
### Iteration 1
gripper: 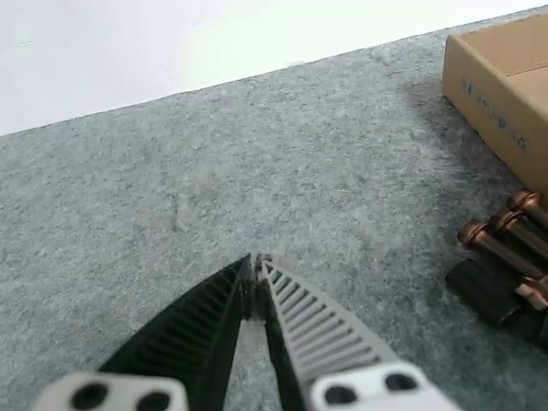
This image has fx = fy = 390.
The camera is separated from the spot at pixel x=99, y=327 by 247 millimetres.
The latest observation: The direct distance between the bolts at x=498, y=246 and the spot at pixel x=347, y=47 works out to 304 millimetres.
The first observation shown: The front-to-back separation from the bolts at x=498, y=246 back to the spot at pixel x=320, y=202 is 66 millimetres.

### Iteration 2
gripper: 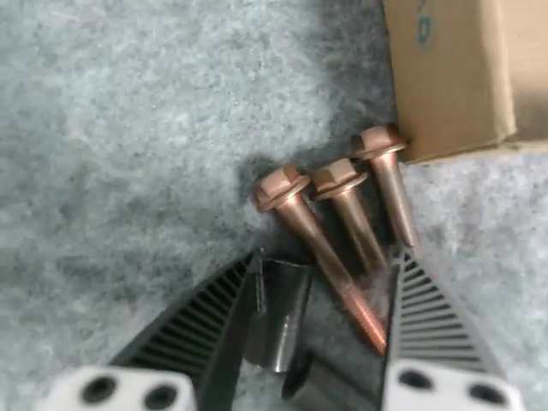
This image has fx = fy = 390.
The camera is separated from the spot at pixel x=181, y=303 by 104 millimetres.
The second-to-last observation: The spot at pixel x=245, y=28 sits 414 millimetres from the camera.

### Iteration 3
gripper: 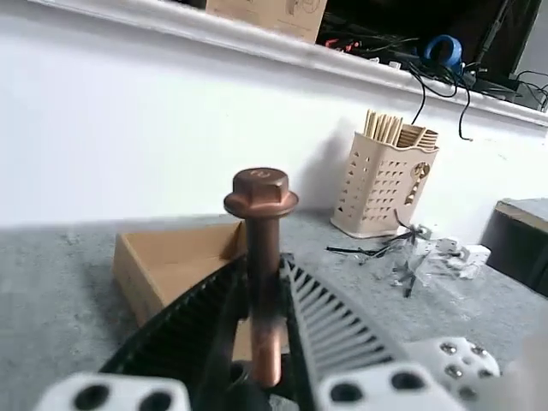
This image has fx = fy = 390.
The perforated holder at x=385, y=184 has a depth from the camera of 654 millimetres.

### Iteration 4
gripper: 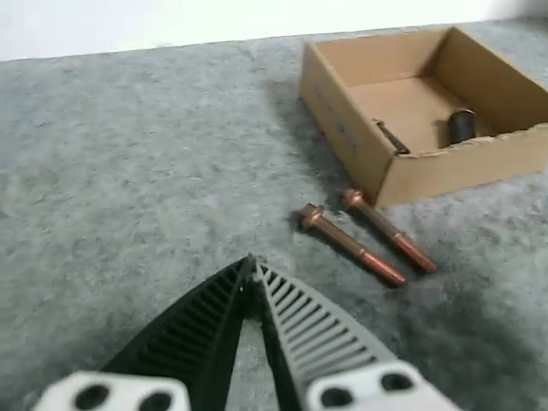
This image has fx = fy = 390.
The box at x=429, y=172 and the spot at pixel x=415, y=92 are 154 millimetres apart.
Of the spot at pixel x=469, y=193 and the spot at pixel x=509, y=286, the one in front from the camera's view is the spot at pixel x=509, y=286.
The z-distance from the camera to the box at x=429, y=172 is 255 millimetres.
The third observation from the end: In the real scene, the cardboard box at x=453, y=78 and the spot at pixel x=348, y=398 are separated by 103 millimetres, point to point.
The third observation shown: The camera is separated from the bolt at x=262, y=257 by 122 millimetres.
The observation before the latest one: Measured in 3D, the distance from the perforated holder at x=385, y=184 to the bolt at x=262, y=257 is 568 millimetres.
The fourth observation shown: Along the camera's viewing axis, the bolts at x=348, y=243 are 239 millimetres out.
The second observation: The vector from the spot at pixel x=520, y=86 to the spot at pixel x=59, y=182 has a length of 175 millimetres.
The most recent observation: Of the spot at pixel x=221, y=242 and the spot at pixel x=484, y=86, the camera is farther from the spot at pixel x=484, y=86.
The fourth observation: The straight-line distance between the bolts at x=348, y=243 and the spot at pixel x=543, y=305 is 115 millimetres.
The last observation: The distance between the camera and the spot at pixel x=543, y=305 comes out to 222 millimetres.
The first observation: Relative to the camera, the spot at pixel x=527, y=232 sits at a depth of 216 millimetres.
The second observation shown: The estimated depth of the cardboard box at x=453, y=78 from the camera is 111 millimetres.
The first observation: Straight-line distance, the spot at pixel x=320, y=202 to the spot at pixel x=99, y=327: 169 millimetres.
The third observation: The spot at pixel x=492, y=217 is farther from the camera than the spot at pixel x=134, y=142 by 766 millimetres.
